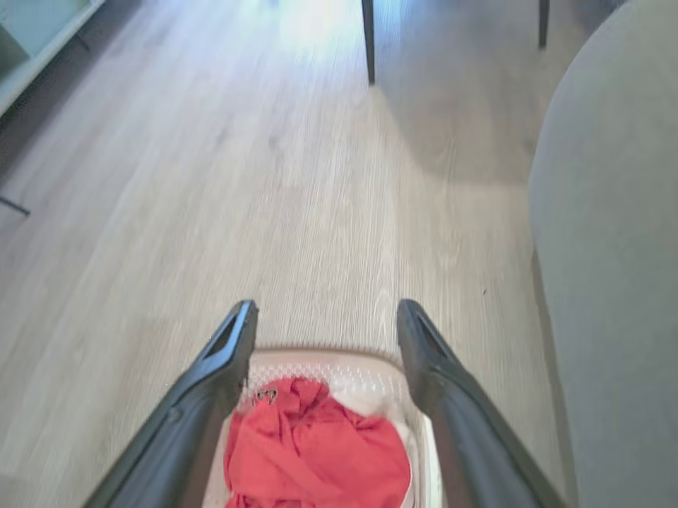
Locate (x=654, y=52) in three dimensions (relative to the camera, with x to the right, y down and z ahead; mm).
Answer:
(246, -157, 272)

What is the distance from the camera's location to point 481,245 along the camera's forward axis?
59.2cm

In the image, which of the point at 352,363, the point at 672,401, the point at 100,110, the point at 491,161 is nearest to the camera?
the point at 672,401

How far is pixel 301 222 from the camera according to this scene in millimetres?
717

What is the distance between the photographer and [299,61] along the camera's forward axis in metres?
1.073

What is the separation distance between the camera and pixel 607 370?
272 mm

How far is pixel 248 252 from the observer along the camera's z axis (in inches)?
27.86

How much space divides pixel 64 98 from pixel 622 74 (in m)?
1.870

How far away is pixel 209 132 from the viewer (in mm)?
990

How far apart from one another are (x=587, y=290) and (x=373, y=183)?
48.1cm

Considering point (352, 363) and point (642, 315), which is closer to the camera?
point (642, 315)

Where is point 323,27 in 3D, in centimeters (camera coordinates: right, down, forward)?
(-5.3, -75.4, 114.7)

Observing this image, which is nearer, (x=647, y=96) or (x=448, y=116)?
(x=647, y=96)

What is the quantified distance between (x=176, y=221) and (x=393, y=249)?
52.6 centimetres

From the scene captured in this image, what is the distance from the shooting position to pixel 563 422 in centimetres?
43.4

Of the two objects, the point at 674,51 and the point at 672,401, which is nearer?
the point at 672,401

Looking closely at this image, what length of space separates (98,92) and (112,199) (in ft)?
2.418

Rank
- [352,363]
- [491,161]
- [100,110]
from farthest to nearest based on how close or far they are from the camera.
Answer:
[100,110], [491,161], [352,363]

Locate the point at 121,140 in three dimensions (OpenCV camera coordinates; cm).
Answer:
(-70.9, -36.9, 109.6)

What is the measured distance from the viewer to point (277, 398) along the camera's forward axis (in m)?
0.456

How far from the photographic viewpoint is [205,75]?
1.182m

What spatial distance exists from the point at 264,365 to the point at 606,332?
353mm

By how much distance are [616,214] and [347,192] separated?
0.514 metres
